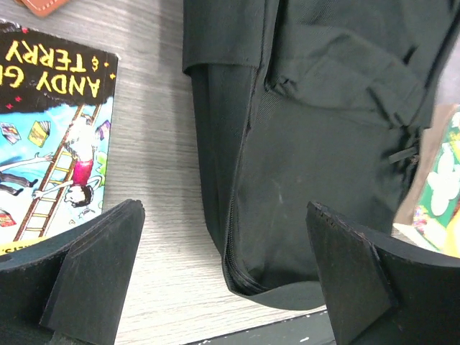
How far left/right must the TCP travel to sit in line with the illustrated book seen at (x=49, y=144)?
left 10.8cm
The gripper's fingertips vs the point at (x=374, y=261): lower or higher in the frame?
higher
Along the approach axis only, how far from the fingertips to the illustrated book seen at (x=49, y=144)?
4.4cm
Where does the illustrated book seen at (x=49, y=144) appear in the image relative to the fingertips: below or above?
above
